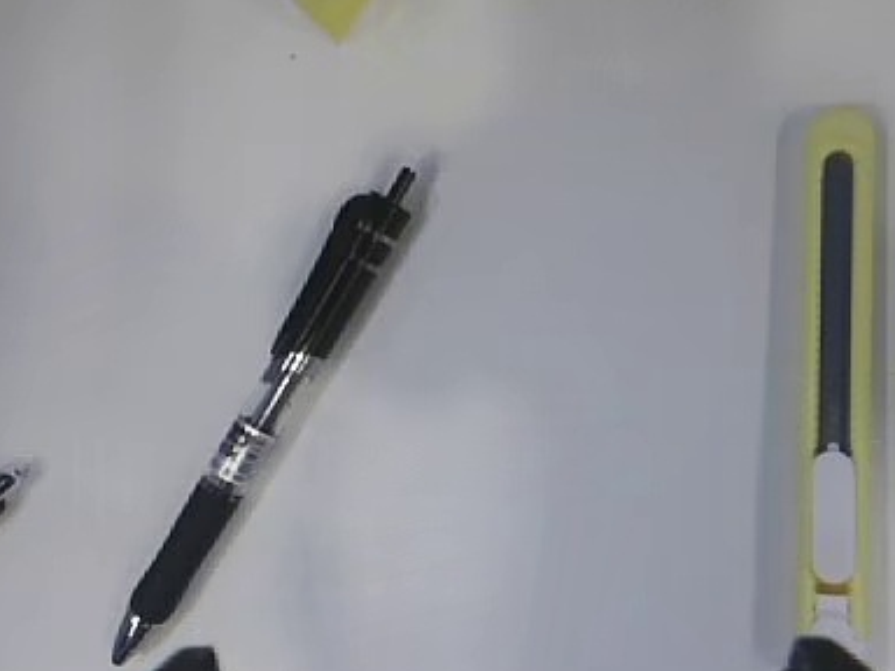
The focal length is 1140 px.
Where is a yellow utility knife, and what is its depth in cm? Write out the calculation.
Pixel: (842, 147)
Opposite edges: (806, 378), (876, 380)
Apparent size = √((876 - 806)² + (380 - 378)²) = 70 px
True size ≈ 1.5 cm
Depth = focal length · true size / apparent size = 1140 · 1.5 / 70 = 24.4 cm
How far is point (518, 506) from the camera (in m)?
0.28
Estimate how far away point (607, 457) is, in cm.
27.1
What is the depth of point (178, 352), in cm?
30.1
